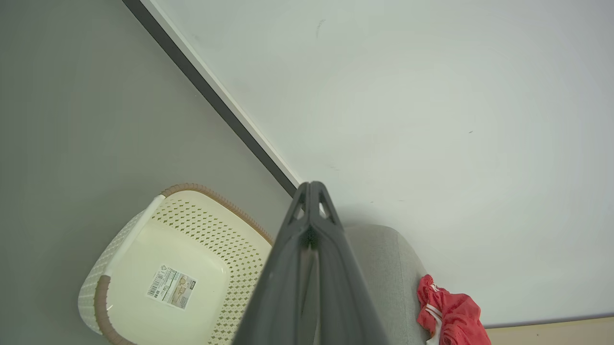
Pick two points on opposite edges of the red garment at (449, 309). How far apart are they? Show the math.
Physical size ≈ 13.5 cm
Opposite edges: (421, 309), (479, 309)
Size in the image = 479 - 421 = 58 px
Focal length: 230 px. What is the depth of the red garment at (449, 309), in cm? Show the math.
Depth = focal length * physical size / size in the image = 230 * 13.5 / 58 = 53.5 cm
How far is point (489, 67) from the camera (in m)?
0.483
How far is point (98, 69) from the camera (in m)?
0.415
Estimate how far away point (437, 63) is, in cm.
49.4
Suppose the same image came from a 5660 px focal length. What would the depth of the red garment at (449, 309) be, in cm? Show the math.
Depth = focal length * physical size / size in the image = 5660 * 13.5 / 58 = 1317.4 cm
